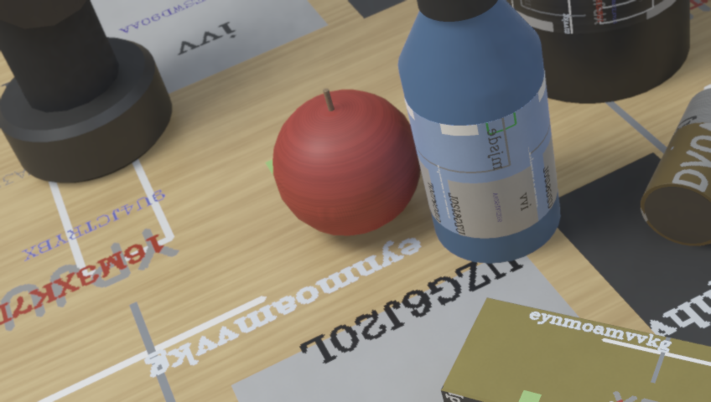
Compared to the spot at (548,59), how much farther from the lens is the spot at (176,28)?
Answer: 13.7cm.
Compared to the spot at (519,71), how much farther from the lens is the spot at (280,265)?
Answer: 8.2cm.
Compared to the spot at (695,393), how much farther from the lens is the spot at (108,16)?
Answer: 32.4cm.
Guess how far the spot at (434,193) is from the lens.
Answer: 42.7cm.
